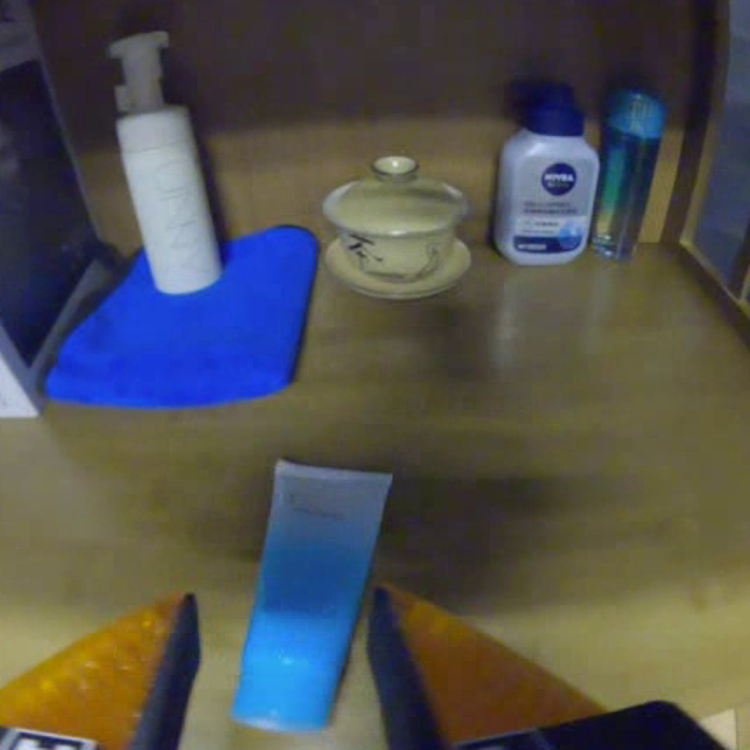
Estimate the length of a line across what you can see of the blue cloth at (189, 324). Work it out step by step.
Actual span ≈ 13.8 cm
Edge pixels: (61, 346), (306, 305)
Span in the image = √((306 - 61)² + (346 - 305)²) = 248 px
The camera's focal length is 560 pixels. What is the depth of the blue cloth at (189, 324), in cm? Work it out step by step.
Depth = focal length × actual span / span in the image = 560 × 13.8 / 248 = 31.2 cm
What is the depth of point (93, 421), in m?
0.28
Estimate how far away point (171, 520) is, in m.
0.23
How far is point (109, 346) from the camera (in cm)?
29.1
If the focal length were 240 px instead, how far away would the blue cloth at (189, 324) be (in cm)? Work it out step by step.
Depth = focal length × actual span / span in the image = 240 × 13.8 / 248 = 13.4 cm
